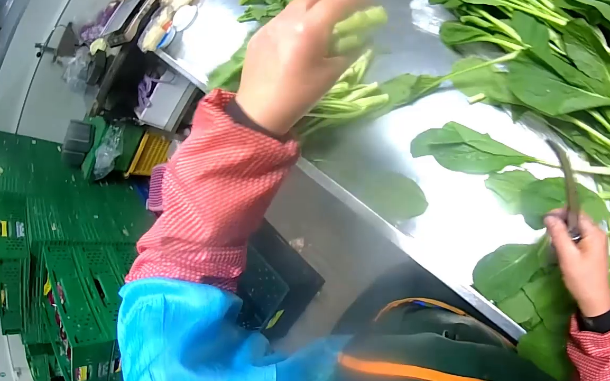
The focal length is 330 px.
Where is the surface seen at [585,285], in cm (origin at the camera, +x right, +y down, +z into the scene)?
(27.7, 9.0, 22.4)

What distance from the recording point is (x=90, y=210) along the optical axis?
158.7 centimetres

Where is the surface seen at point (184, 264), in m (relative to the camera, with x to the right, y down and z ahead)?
(-0.111, 0.063, 0.274)

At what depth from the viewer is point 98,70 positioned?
136.2cm

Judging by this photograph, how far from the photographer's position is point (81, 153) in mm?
1598

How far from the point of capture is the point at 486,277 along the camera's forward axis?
0.441 m

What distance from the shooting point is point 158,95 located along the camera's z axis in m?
1.721

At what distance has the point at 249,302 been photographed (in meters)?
1.589

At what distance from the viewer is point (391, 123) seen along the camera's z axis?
701 millimetres

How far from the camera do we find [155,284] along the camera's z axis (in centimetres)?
27.0

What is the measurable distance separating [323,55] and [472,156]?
1.223 feet

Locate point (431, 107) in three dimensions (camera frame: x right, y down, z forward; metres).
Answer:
(0.300, -0.212, 0.740)

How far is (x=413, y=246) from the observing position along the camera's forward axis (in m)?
0.525

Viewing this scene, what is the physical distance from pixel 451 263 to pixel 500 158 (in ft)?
0.638

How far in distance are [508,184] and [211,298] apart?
45.4 centimetres
